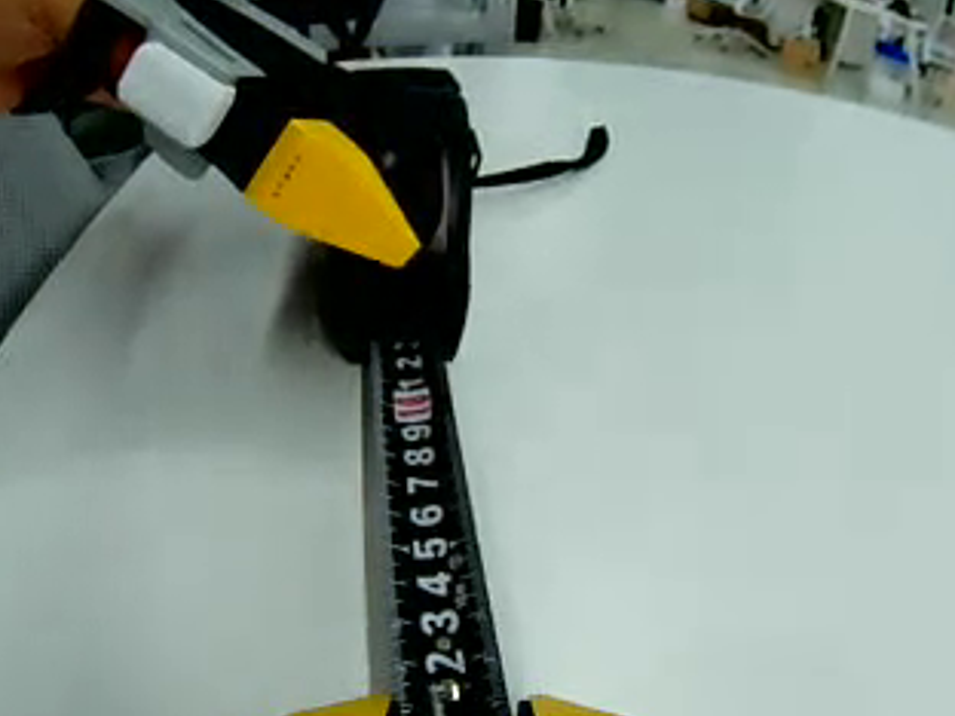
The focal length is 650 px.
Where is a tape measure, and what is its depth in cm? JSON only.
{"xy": [442, 656], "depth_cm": 12.5}
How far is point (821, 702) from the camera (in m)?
0.13
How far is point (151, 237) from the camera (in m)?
0.29
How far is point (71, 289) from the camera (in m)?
0.26
